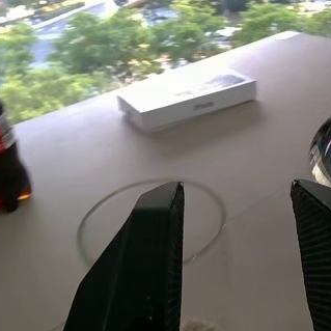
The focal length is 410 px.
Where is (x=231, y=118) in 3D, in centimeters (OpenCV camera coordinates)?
(8.6, -6.0, 52.7)

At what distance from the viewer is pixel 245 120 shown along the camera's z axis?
516 mm

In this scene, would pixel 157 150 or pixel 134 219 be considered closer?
pixel 134 219

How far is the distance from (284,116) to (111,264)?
47.7 centimetres

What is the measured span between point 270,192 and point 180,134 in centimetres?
17.6

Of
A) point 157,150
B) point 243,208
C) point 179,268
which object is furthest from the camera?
point 157,150

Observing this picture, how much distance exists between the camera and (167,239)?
70 mm

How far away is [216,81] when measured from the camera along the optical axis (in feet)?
1.883

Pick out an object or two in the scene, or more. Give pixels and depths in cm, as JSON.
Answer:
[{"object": "white box", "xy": [187, 96], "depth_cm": 54.6}]

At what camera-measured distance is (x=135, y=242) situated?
71 mm

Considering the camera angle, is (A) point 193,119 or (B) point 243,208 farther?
(A) point 193,119

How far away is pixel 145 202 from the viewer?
0.083 m

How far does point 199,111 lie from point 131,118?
9.3cm

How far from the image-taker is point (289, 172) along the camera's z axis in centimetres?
39.1

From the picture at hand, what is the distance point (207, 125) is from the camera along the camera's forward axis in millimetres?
518

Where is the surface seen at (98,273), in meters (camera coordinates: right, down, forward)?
(-0.011, 0.018, 0.069)

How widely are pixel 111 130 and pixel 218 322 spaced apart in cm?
34.1

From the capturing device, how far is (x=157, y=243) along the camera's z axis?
0.070m
